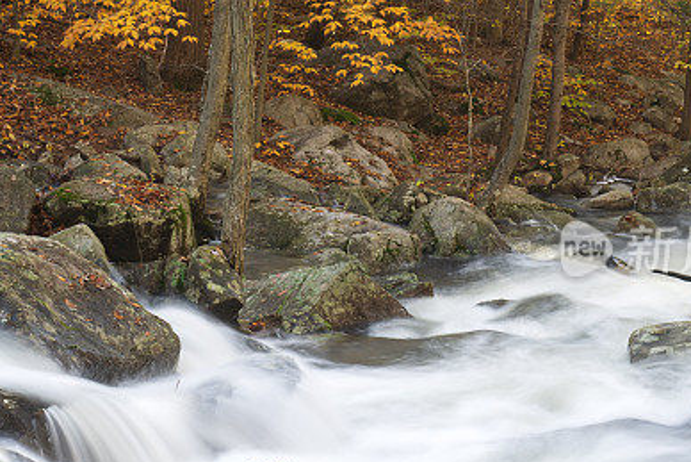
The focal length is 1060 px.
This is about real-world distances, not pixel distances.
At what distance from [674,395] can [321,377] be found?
2.77 m

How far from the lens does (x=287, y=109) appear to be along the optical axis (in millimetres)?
17617

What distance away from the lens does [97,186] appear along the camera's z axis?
437 inches

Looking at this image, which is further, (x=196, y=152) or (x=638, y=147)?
(x=638, y=147)

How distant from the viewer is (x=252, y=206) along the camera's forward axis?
1342 cm

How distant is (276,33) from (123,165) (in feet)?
26.7

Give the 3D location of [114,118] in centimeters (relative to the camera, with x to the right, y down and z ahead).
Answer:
(-337, -164, 1533)

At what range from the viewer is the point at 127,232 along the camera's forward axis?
1061cm

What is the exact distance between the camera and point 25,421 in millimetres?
6281

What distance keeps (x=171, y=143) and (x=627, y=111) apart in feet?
36.9

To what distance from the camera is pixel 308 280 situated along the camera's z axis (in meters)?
10.1

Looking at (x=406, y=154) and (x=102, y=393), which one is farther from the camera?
(x=406, y=154)

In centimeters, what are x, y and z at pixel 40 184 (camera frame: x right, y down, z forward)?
(-357, -55, 1219)

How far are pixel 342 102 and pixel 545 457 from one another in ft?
40.4

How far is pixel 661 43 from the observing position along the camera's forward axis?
2243cm

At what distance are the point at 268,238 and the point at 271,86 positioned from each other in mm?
6441

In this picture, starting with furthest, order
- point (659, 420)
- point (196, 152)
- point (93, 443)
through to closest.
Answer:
point (196, 152) > point (659, 420) > point (93, 443)

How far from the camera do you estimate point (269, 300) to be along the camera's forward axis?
388 inches

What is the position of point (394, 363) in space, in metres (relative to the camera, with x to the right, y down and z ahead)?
(0.42, 1.15, 9.34)

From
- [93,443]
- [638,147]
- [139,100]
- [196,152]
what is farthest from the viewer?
[638,147]

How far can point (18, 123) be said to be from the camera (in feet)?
46.9

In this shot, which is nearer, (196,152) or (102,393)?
(102,393)

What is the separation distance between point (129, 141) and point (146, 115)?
1413 mm
